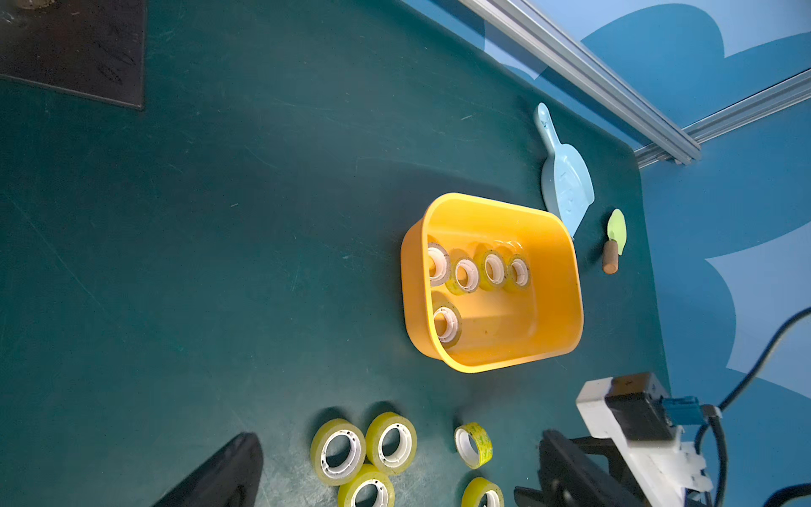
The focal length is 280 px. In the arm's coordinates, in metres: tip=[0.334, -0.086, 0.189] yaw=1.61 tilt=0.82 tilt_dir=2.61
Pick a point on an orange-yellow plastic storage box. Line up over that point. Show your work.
Orange-yellow plastic storage box: at (522, 326)
Where the gripper would land: (299, 367)
Error right in the image: about 0.287 m
Error up in the image: about 0.032 m
Image right, in the arm's axes = (cos(yaw), sin(yaw)) = (cos(1.61), sin(1.61)) = (-0.039, 0.999)
Image up, in the arm's axes = (-sin(yaw), cos(yaw)) = (-0.999, -0.039)
Move = error right * image right + error up * image up = 0.287 * (-0.039, 0.999) + 0.032 * (-0.999, -0.039) = (-0.043, 0.285) m
Goal = tip + move = (0.334, -0.086) + (-0.043, 0.285) = (0.291, 0.199) m
Length of the move = sqrt((-0.043)^2 + 0.285^2) = 0.288 m
Lined up to begin with (within 0.02 m)? 0.288 >= 0.02, so no
